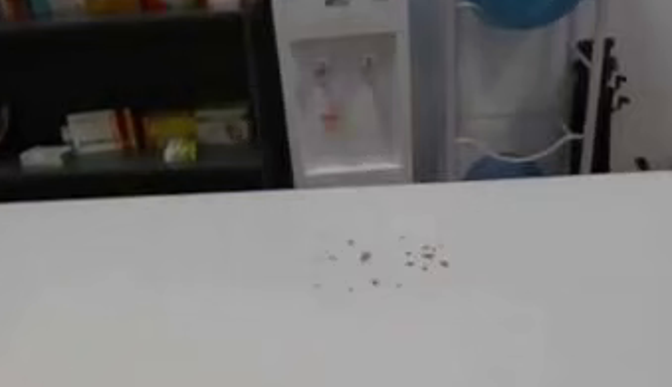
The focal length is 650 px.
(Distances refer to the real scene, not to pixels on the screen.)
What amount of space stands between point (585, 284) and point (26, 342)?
0.440m

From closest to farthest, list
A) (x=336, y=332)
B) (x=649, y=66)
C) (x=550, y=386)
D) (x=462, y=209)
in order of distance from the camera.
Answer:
(x=550, y=386), (x=336, y=332), (x=462, y=209), (x=649, y=66)

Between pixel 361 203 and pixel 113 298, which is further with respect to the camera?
pixel 361 203

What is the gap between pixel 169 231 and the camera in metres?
0.648

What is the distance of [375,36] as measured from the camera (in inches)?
58.58

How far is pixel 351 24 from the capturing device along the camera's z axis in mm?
1466

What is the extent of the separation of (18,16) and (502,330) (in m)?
1.764

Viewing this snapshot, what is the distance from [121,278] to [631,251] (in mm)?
441

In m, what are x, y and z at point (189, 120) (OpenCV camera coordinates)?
(-0.414, -0.202, 1.861)

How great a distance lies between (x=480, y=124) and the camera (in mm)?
1942

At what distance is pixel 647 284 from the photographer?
19.47 inches

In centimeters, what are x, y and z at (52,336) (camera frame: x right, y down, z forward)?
(-22.4, 11.3, 50.1)

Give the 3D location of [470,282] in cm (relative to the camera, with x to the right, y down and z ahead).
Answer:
(10.8, 7.2, 51.9)

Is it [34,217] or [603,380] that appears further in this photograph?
[34,217]

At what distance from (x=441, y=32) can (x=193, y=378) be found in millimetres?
1562

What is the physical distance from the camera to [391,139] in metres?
1.605

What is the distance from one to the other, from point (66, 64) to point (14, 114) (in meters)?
0.244

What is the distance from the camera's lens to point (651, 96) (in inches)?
74.45

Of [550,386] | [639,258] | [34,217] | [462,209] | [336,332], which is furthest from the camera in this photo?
[34,217]

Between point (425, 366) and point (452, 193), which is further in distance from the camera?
point (452, 193)

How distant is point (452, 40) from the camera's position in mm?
1645

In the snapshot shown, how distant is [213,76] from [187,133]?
0.179 meters

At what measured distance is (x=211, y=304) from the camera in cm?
52.1
